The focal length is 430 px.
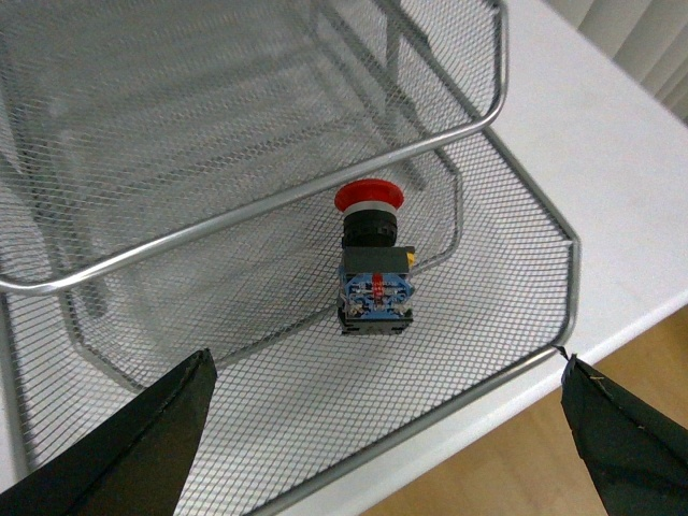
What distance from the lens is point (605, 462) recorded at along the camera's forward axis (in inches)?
3.36

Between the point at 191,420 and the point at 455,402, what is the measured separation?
0.139 metres

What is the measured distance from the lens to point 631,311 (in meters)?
0.344

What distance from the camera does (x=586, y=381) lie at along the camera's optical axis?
0.091m

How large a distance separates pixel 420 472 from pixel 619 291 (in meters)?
0.223

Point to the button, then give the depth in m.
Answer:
[372,263], 0.218 m

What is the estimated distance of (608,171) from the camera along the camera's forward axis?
0.406 metres

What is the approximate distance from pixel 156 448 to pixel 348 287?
0.471ft

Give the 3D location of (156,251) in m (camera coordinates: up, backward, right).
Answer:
(0.005, -0.170, -0.074)

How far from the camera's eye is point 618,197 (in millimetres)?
394

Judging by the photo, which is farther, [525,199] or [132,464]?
[525,199]

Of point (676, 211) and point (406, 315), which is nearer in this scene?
point (406, 315)

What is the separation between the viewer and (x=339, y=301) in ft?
0.723

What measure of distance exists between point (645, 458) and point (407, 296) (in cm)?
13.8

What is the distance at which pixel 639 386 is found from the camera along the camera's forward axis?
101.9 centimetres

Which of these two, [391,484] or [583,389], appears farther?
[391,484]

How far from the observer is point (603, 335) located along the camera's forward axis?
0.333 metres

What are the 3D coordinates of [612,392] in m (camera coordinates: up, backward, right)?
(-0.026, -0.085, 0.054)
